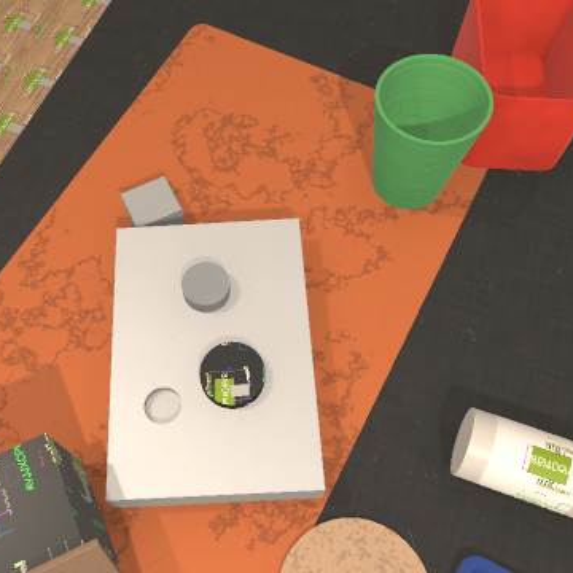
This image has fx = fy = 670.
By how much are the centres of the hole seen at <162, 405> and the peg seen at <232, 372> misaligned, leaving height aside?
2 in
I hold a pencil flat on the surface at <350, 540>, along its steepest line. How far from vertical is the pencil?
90 deg
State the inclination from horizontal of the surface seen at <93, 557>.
66 deg
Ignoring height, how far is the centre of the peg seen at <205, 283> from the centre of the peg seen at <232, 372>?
3 in
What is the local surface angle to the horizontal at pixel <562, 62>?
90 deg
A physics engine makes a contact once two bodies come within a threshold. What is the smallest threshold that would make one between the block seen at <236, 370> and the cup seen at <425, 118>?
3 in
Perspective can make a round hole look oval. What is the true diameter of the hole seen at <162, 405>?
1 in
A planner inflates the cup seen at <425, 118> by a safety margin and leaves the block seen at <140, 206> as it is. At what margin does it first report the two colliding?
6 in
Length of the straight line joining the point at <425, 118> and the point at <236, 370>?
11 in
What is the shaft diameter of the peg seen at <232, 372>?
2 in
